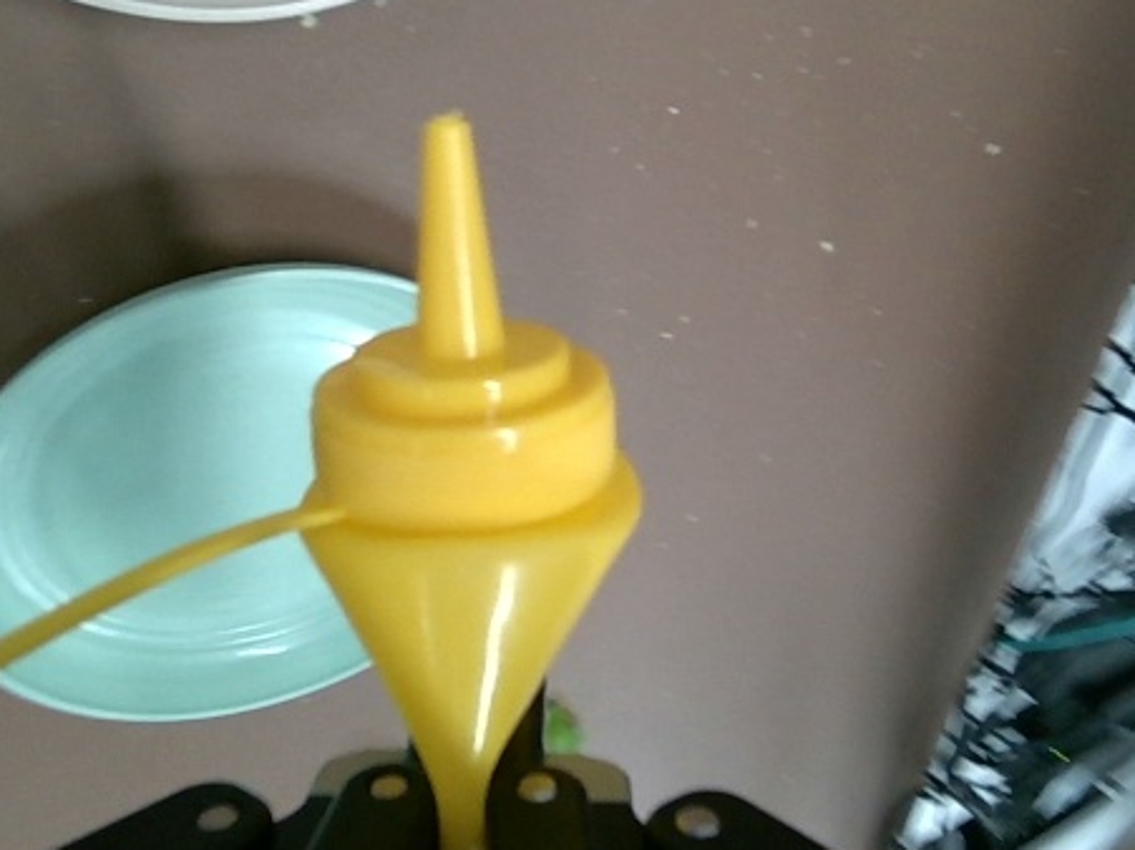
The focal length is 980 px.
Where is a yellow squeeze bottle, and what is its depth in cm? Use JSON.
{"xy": [476, 471], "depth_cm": 10.5}
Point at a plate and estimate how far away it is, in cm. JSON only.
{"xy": [157, 431], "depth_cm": 30.4}
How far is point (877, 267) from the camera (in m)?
0.439
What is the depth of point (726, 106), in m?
0.342
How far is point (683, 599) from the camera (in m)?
0.536
